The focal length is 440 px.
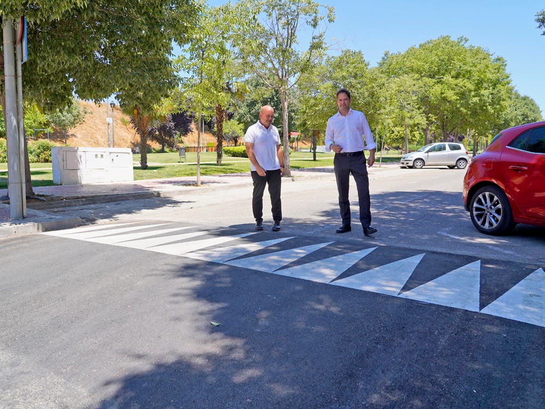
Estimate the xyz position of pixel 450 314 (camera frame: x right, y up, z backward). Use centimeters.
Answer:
(140, -87, -345)

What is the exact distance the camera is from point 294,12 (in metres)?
18.4

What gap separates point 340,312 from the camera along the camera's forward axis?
139 inches

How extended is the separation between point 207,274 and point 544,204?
14.2ft

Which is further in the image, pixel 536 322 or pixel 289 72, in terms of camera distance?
pixel 289 72

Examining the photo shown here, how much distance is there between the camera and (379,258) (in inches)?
200

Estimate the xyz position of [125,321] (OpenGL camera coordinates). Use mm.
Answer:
(-1151, -913, -3416)

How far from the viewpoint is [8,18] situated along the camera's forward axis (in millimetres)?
7227

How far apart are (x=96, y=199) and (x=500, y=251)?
32.3ft

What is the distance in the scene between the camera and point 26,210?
839 centimetres

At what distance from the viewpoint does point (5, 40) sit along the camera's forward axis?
7723 millimetres

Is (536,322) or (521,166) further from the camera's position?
(521,166)

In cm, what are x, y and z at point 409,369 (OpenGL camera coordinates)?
(83, -100, -265)

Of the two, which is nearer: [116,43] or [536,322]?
[536,322]

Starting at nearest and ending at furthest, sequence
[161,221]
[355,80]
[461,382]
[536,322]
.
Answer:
[461,382] → [536,322] → [161,221] → [355,80]

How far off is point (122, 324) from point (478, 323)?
2.69 meters

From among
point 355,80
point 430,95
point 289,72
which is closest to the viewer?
point 289,72

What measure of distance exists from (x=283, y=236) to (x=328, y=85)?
18.5 meters

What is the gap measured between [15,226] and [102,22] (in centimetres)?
428

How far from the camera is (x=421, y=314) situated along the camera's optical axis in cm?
344

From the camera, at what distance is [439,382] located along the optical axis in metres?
2.50

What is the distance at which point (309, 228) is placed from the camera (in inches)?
285

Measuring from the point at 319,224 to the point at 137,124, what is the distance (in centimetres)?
2039
